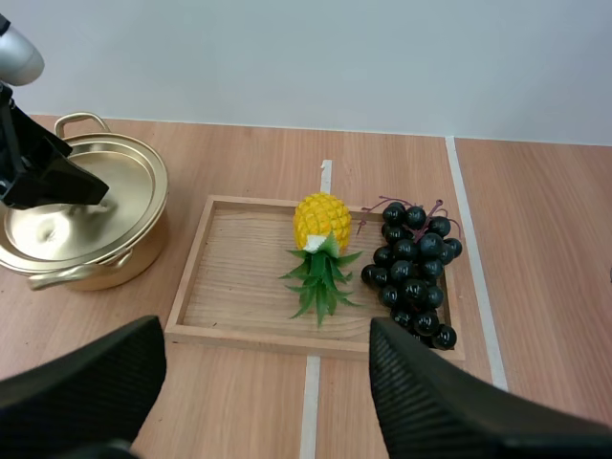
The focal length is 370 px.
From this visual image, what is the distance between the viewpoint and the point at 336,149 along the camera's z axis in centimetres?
49.2

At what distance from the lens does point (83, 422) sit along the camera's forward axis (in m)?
0.08

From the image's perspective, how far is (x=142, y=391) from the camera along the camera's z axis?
102mm

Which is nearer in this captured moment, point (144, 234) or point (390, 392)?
point (390, 392)

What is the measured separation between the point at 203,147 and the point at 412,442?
474 millimetres

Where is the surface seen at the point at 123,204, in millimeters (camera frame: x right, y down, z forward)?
(-174, -27, 347)

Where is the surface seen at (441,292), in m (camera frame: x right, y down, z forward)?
(0.113, 0.050, 0.315)

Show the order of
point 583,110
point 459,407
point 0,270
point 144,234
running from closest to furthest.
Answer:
1. point 459,407
2. point 144,234
3. point 0,270
4. point 583,110

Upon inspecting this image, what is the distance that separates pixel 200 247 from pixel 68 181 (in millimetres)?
133

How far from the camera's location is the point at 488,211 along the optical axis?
0.43 metres

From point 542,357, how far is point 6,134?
45.7 cm

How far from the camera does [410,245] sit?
0.34 m

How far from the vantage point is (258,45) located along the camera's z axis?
0.42 metres

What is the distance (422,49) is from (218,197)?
0.28m

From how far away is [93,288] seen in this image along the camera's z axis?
1.187 ft

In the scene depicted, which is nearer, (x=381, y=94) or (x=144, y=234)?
(x=144, y=234)

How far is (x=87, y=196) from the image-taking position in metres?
0.31

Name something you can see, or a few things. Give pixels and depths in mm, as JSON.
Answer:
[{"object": "wooden tray", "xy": [240, 288], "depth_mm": 368}, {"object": "gold pot", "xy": [91, 215], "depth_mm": 336}, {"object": "small yellow pineapple", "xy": [320, 223], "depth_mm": 341}]
